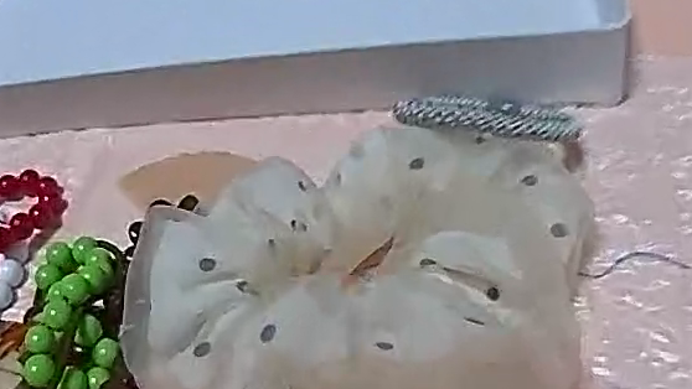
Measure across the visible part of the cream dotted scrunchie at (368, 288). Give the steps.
True size ≈ 13.4 cm
Edge pixels: (121, 344), (594, 237)
Apparent size = √((594 − 121)² + (344 − 237)²) = 485 px
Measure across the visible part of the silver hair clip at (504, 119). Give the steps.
True size ≈ 5.8 cm
Edge pixels: (394, 105), (580, 129)
Apparent size = √((580 − 394)² + (129 − 105)²) = 188 px
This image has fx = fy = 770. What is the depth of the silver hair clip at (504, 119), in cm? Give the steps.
Depth = focal length × true size ÷ apparent size = 770 × 5.8 ÷ 188 = 23.8 cm
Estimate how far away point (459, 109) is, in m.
0.230
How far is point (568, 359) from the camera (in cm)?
17.6
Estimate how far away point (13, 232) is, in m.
0.245
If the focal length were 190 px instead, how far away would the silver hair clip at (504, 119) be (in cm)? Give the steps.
Depth = focal length × true size ÷ apparent size = 190 × 5.8 ÷ 188 = 5.9 cm
